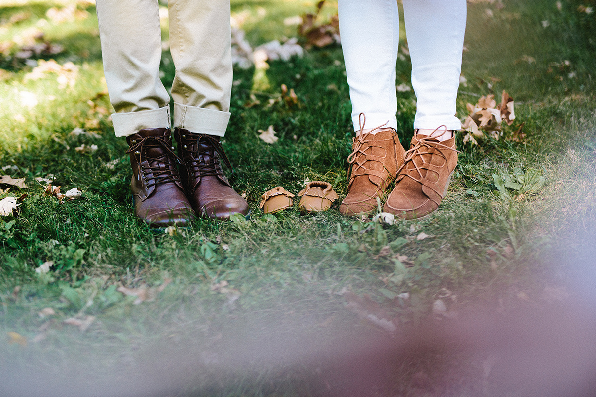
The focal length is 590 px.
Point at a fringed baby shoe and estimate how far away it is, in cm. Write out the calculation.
Pixel: (316, 197)
Edges: (298, 205), (333, 190)
Span in the image = sqrt((333 - 298)^2 + (205 - 190)^2) = 38 px
Physical span: about 7.3 cm
Depth = focal length * physical span / span in the image = 590 * 7.3 / 38 = 113.3 cm
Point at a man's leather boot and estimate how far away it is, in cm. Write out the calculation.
Pixel: (157, 179)
Edges: (144, 129), (168, 226)
Span in the image = sqrt((168 - 144)^2 + (226 - 129)^2) = 100 px
Physical span: about 19.1 cm
Depth = focal length * physical span / span in the image = 590 * 19.1 / 100 = 112.7 cm
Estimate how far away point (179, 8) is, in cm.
113.5
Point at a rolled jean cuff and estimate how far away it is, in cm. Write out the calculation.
Pixel: (140, 121)
Edges: (113, 125), (169, 115)
Span in the image = sqrt((169 - 113)^2 + (125 - 115)^2) = 57 px
Physical span: about 10.8 cm
Depth = focal length * physical span / span in the image = 590 * 10.8 / 57 = 111.8 cm
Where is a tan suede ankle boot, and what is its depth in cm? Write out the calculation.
Pixel: (422, 178)
Edges: (402, 218), (446, 131)
Span in the image = sqrt((446 - 402)^2 + (218 - 131)^2) = 97 px
Physical span: about 18.3 cm
Depth = focal length * physical span / span in the image = 590 * 18.3 / 97 = 111.3 cm
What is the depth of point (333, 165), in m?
1.299
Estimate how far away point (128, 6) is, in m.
1.067
